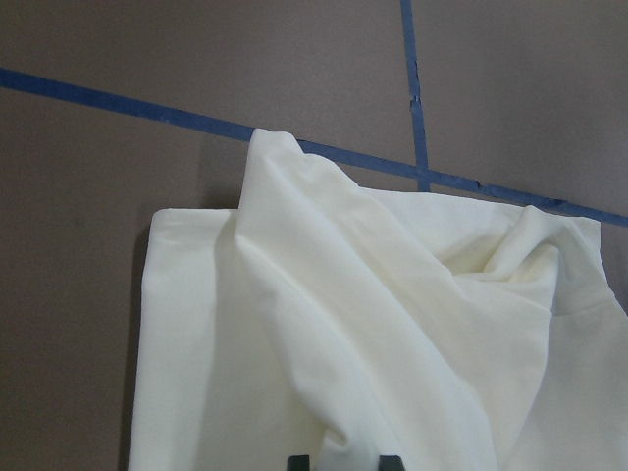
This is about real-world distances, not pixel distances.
Going straight from point column 360, row 397 to point column 97, row 162 covers 16cm.
Going straight from point column 177, row 158 to point column 78, row 268 covers 7cm.
Going straight from point column 583, row 60 to point column 17, row 175 covers 49cm.
Relative to point column 177, row 158, point column 583, row 60 is further back by 21cm.
The camera depth at point column 97, row 162 is 22cm.
